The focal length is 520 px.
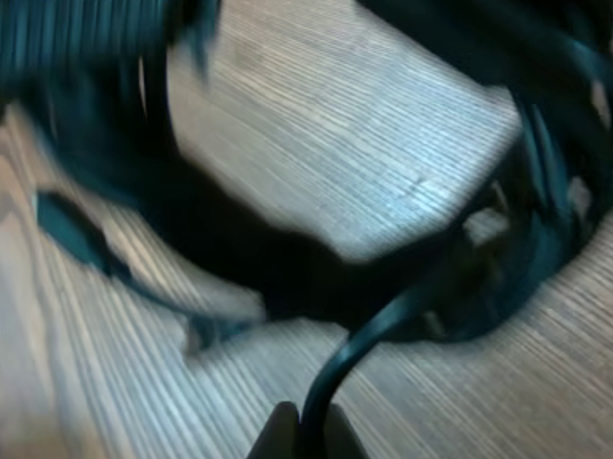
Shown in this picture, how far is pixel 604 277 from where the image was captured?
0.198 metres

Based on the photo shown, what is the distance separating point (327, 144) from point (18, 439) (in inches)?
12.52

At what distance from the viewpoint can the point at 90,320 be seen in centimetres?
38.5

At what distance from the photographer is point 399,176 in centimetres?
27.0

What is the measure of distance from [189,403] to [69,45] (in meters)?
0.269

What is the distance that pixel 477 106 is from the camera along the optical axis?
0.259m

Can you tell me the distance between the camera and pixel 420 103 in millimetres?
280

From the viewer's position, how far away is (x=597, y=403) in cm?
18.4

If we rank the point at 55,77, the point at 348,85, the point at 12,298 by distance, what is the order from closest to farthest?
the point at 55,77, the point at 348,85, the point at 12,298

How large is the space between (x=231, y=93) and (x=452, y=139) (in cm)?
18.8

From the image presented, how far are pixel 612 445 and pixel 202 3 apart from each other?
19.4 centimetres

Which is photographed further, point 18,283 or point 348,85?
point 18,283

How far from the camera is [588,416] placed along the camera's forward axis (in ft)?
0.604

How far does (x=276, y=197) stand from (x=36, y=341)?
0.822 feet

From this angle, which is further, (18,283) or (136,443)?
(18,283)

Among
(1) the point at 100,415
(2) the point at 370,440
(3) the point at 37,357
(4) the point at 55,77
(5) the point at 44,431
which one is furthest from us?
(3) the point at 37,357

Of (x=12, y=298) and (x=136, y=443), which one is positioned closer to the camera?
(x=136, y=443)

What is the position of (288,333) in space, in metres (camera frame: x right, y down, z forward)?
(-0.009, 0.055, 0.275)

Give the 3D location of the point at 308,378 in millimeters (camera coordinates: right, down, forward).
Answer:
(1, 74, 258)

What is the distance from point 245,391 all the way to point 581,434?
163mm

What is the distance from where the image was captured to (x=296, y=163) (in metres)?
0.318

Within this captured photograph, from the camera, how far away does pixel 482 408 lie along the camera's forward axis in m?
0.206

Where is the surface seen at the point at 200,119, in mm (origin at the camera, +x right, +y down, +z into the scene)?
(-80, -84, 396)
